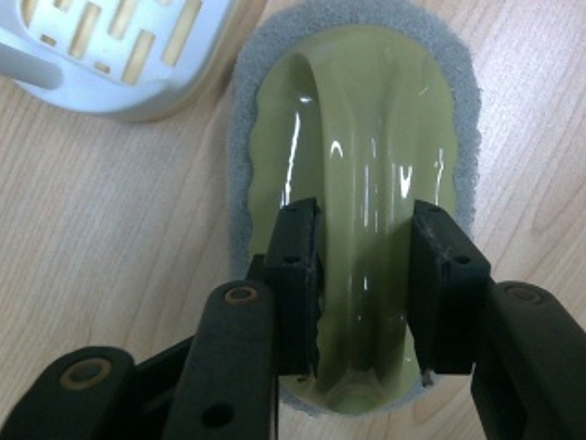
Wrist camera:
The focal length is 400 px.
How long would a straight line from the white slotted tray at (101, 55) to pixel (41, 92) be? Reply in plain English.
Pixel (41, 92) lies at a distance from the white slotted tray at (101, 55) of about 0.022 m.
camera distance: pixel (233, 305) less than the white slotted tray at (101, 55)?
Yes
How far does pixel (41, 92) lie from the point of view of this shot? Reply in plain English.
Seen from the camera, pixel (41, 92) lies at a depth of 0.119 m.
0.2 m: is pixel (348, 246) farther than that from the camera?
No
Checking: how far is pixel (189, 332) from my camera right now? Reply in plain English.
Pixel (189, 332) appears at a camera distance of 0.158 m.
